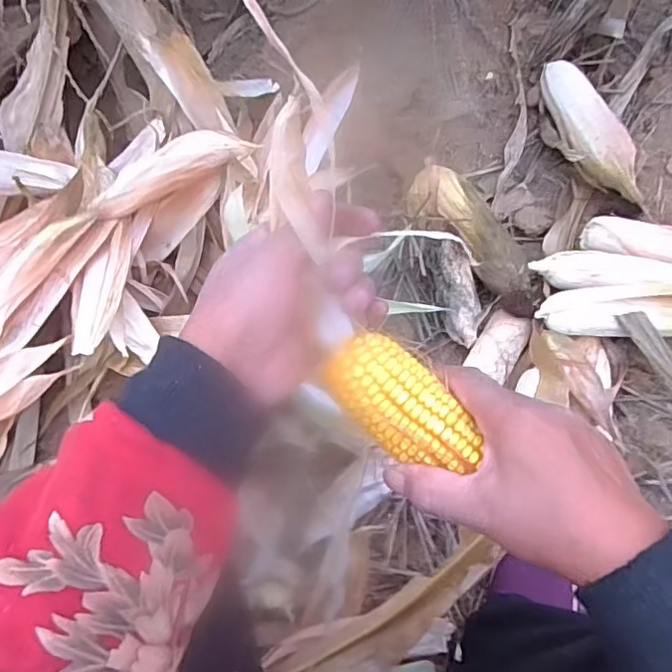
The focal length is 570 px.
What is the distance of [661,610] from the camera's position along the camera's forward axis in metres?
0.236

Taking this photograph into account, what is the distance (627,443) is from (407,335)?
0.308 metres

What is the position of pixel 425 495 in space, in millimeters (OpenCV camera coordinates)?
(46, 82, 299)

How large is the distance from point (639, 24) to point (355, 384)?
97.6cm

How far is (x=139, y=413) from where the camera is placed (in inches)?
10.61

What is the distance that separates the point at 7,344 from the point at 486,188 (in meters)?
0.658

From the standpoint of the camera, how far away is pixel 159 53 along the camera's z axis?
602 mm

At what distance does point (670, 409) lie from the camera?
72.4 cm

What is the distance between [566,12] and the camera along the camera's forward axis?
0.850m

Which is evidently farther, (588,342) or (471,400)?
(588,342)

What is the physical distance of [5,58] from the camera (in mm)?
774

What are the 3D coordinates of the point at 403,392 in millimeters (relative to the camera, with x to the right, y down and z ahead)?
(37, 31, 315)

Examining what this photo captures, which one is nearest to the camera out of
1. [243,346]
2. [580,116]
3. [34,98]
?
[243,346]

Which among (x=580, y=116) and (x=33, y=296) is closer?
(x=33, y=296)

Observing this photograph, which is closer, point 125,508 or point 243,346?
point 125,508

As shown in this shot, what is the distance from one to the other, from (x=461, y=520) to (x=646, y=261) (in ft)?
1.945

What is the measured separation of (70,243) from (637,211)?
2.383 feet

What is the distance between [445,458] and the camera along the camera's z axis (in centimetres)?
30.9

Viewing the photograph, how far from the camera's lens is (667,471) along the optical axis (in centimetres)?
69.2

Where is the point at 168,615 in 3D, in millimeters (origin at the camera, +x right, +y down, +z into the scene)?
(-74, 123, 253)

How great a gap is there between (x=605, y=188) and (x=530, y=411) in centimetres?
62.6

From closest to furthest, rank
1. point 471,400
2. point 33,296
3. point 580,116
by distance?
point 471,400 → point 33,296 → point 580,116

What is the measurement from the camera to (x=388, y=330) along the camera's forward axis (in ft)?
2.602
